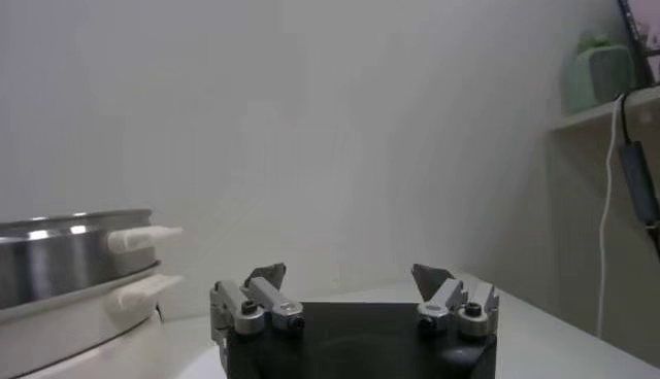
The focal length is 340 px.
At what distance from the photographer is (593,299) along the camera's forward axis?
728 millimetres

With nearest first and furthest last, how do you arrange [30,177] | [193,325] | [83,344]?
[83,344] < [193,325] < [30,177]

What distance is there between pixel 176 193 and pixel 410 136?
1.672ft

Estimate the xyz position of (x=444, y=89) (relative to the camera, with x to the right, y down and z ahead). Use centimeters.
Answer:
(24.2, -22.2, 73.2)

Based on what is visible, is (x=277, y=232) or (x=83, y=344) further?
(x=277, y=232)

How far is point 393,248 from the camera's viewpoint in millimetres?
716

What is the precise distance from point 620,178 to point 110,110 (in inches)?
43.57

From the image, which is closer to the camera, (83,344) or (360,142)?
(83,344)

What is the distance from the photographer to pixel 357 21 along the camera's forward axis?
0.729m

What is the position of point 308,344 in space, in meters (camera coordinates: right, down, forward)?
(-0.010, 0.062, 0.136)

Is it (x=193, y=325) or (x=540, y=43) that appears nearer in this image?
(x=193, y=325)

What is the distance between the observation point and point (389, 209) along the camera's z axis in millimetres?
719

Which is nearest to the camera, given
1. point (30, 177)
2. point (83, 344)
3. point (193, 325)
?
point (83, 344)

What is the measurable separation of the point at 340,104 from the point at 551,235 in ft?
1.765

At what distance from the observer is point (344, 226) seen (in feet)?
2.343

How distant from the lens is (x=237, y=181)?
709mm

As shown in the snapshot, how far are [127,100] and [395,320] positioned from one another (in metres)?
0.765

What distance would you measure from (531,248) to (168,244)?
0.773 m

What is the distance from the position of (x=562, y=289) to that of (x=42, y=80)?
1.197 metres

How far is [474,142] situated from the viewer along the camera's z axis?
730 mm

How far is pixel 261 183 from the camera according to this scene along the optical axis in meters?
0.711

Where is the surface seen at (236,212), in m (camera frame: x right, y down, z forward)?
(-0.204, 0.045, 0.707)

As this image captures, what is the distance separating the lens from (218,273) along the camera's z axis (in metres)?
0.701
